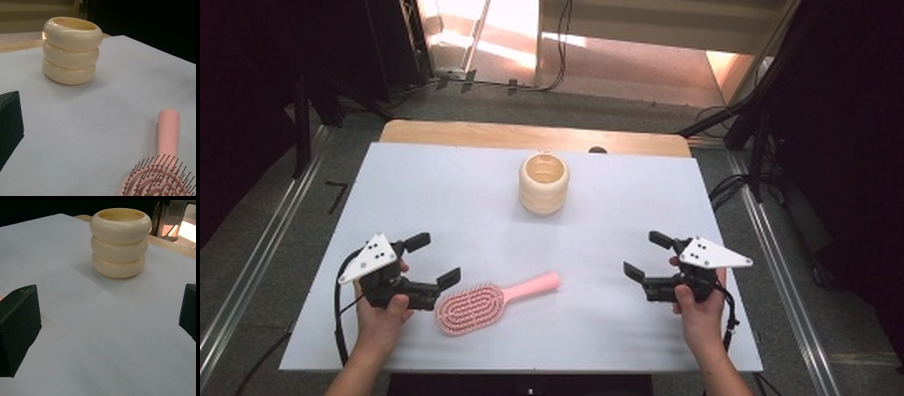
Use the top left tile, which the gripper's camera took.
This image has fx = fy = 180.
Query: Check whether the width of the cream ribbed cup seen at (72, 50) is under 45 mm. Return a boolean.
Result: False
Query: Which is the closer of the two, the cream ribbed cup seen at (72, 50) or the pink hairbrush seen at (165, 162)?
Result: Going with the pink hairbrush.
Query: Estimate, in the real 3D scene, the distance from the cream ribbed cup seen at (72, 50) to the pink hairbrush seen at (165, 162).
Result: 208 mm or so.
